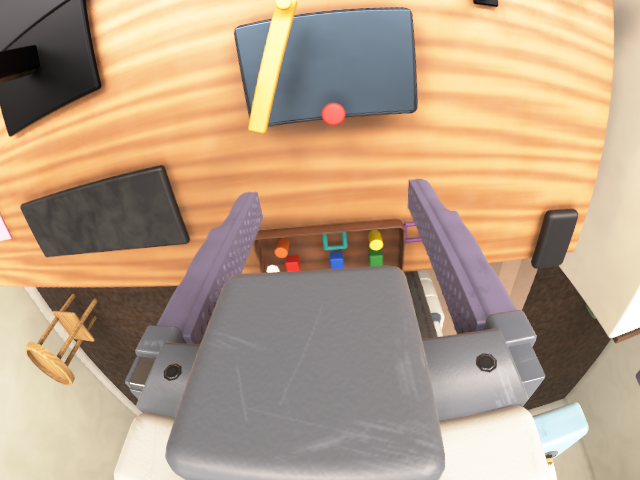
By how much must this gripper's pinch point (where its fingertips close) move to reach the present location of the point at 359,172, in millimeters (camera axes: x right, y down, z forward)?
(55, -84, 313)

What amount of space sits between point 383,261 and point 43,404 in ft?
9.832

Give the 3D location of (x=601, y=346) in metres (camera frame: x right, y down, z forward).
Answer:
(2.813, 1.064, 2.076)

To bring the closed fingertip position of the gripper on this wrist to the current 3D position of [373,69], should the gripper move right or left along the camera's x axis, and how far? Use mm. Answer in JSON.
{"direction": "right", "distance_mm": 58}

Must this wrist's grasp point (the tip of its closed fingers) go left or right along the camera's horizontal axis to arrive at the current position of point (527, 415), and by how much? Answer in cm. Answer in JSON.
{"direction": "right", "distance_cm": 3.1}

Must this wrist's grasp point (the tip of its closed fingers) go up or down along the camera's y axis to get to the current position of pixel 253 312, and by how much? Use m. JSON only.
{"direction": "down", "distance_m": 0.033}

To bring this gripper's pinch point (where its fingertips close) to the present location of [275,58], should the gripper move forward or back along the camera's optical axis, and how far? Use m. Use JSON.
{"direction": "forward", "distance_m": 0.108}

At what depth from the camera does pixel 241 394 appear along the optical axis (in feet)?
0.107

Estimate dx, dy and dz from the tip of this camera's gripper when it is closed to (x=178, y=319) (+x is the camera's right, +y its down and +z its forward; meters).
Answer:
(-0.051, 0.047, -0.079)

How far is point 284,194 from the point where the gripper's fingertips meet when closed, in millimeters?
349

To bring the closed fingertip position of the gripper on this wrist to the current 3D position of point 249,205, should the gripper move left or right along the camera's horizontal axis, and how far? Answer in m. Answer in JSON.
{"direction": "left", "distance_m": 0.042}

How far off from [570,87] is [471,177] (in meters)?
0.257

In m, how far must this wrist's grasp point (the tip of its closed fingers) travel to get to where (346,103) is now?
0.250

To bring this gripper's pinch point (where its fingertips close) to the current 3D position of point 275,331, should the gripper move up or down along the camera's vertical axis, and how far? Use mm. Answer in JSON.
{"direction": "down", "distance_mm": 35}

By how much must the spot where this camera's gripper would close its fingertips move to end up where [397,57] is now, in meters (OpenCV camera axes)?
(0.087, -0.199, 0.158)

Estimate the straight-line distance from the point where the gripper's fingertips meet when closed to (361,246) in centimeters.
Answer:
39.6

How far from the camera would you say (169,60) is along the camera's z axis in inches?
14.96

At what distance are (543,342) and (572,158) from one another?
2232mm

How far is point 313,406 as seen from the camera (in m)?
0.031

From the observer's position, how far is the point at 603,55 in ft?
1.037
